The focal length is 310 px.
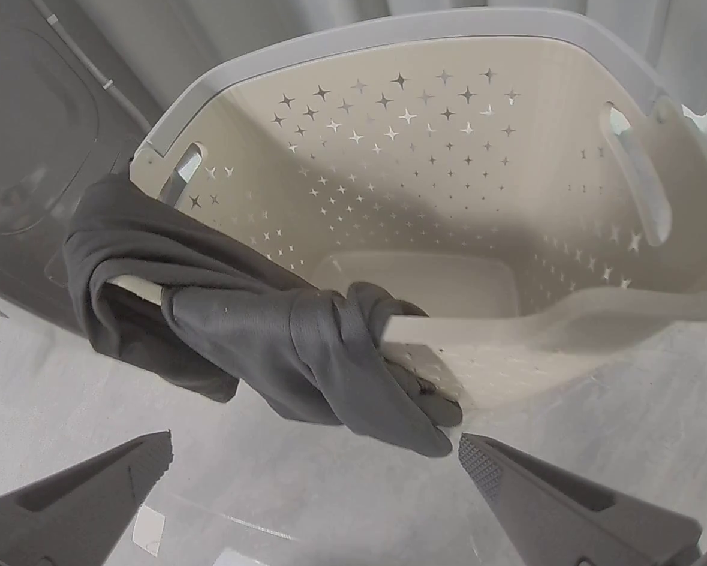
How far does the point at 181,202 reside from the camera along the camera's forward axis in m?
0.27

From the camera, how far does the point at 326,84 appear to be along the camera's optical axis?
28.0cm

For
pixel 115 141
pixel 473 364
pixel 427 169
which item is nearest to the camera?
pixel 473 364

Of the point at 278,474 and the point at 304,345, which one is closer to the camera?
the point at 304,345

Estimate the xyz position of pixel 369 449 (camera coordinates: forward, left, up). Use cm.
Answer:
(39.5, -2.6, -22.7)

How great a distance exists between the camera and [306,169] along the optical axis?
0.39 m

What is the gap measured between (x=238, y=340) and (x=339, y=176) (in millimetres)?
297

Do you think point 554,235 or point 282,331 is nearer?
point 282,331

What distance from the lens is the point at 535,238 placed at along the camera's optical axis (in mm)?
367

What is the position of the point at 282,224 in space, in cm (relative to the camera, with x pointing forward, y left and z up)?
(42.9, 10.0, 8.4)

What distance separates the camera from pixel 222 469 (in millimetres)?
419

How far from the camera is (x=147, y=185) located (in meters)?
0.23

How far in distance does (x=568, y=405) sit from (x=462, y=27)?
0.44m

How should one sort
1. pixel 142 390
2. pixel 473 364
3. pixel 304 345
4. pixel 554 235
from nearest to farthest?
1. pixel 304 345
2. pixel 473 364
3. pixel 554 235
4. pixel 142 390

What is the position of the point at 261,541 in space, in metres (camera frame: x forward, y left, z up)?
(0.356, 0.121, -0.376)

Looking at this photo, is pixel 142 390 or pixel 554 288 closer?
pixel 554 288

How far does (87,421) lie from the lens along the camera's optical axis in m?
0.52

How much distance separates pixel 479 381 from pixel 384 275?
306 mm

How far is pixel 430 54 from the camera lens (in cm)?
23.6

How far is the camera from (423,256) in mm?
517

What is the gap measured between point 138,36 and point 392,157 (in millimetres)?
610

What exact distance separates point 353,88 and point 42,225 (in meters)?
0.45

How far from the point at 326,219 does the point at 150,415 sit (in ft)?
1.63
